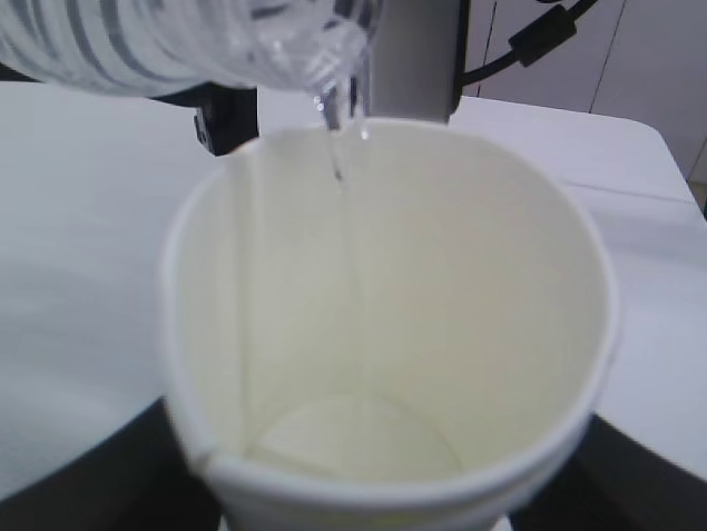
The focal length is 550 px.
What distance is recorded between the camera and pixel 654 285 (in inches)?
11.38

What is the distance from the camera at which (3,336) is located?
0.237m

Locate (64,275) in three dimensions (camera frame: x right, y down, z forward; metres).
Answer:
(-0.141, 0.005, 0.270)

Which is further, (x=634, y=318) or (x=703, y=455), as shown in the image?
(x=634, y=318)

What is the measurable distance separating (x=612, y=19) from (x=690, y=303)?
131.2cm

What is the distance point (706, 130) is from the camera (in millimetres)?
1410

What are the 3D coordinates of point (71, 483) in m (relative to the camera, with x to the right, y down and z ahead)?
(-0.036, 0.028, 0.072)

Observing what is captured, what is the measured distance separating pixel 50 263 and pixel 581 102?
1492 millimetres

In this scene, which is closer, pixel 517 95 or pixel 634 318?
pixel 634 318

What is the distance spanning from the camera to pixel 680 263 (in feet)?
1.006

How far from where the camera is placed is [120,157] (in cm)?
36.9

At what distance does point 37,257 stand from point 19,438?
0.367 ft

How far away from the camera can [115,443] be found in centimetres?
8.4

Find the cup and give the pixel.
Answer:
[388, 332]

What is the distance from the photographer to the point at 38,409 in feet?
0.686

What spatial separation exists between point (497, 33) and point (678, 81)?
49.3cm

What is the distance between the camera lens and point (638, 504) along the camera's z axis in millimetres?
66

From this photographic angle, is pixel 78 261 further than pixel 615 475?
Yes
